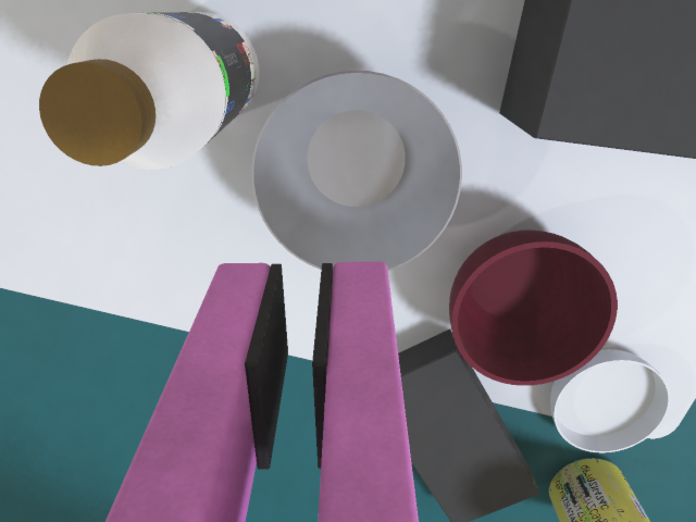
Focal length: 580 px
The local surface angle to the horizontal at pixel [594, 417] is 0 degrees.
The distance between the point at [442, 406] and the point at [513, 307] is 76 millimeters.
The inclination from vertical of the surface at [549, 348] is 15 degrees.
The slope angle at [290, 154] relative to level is 60 degrees.
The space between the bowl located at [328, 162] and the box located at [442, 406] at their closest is 79 millimeters.
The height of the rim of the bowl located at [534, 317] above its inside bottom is 46 millimeters.
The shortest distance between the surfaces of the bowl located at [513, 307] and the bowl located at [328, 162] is 27 millimeters.
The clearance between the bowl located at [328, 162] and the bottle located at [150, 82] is 14 millimeters.
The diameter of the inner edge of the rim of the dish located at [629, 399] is 70 millimeters.
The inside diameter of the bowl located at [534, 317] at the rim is 81 millimeters.
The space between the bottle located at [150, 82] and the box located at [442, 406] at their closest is 177 millimeters.
